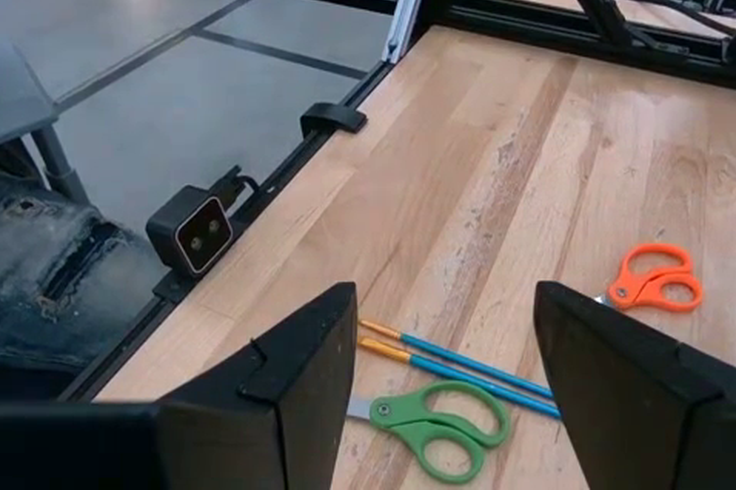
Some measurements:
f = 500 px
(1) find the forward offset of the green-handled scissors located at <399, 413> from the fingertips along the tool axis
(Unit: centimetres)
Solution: Estimated 13.0 cm.
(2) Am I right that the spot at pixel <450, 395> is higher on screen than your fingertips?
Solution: No.
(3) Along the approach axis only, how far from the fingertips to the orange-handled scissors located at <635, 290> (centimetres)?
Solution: 20.8 cm ahead.
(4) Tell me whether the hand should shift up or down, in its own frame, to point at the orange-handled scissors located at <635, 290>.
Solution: You'd move down.
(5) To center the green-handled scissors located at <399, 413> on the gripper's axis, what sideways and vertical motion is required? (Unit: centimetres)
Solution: It's 0.9 cm left and 15.0 cm down in the gripper's frame.
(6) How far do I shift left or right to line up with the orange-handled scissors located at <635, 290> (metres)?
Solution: About 0.154 m right.
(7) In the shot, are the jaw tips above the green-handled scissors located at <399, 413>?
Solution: Yes.
